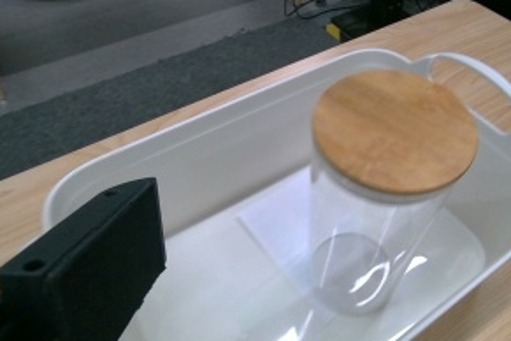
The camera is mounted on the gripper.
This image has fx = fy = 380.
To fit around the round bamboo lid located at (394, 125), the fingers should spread 6.7 cm.
